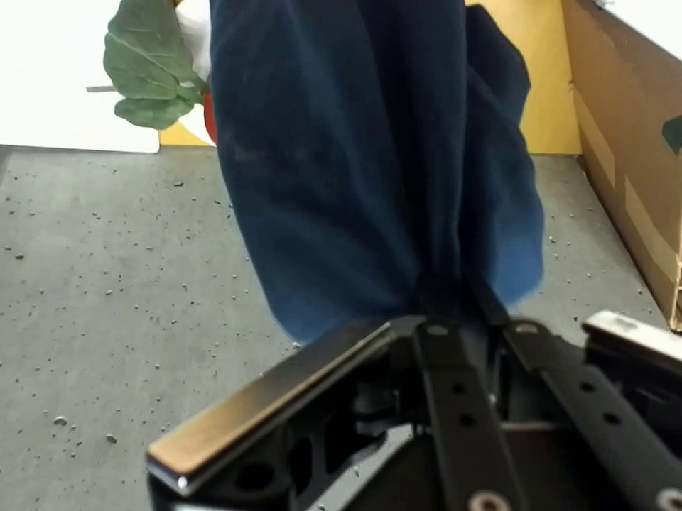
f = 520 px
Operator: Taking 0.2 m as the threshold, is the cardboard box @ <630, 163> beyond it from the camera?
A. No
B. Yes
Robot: B. Yes
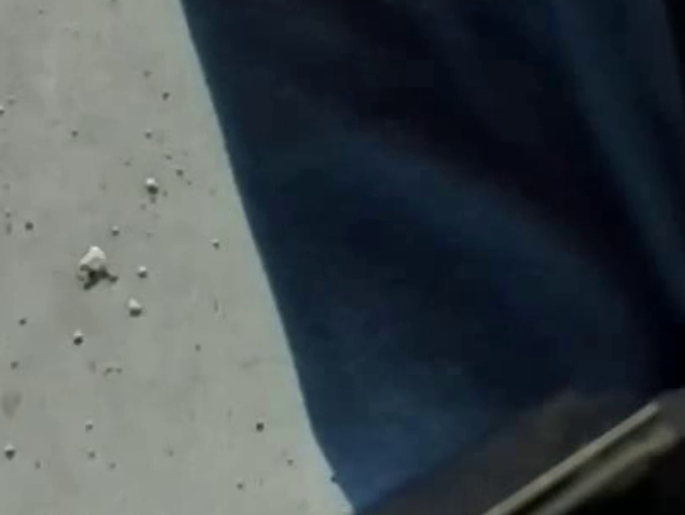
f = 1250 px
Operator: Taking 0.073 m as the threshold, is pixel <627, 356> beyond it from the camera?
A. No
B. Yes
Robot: B. Yes
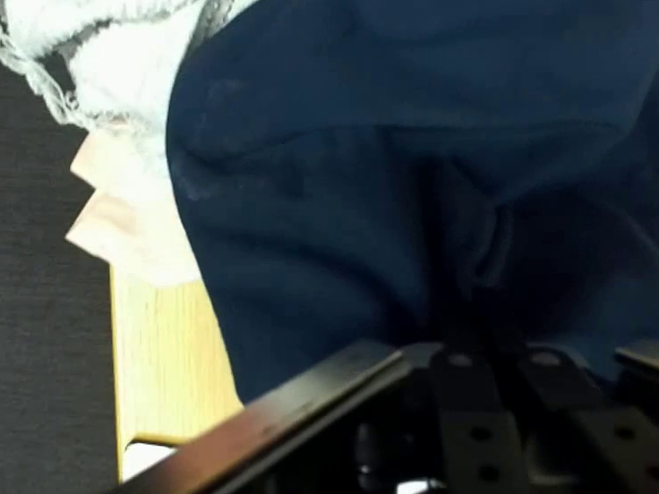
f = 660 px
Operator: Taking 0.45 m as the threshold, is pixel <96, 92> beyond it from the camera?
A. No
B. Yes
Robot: A. No
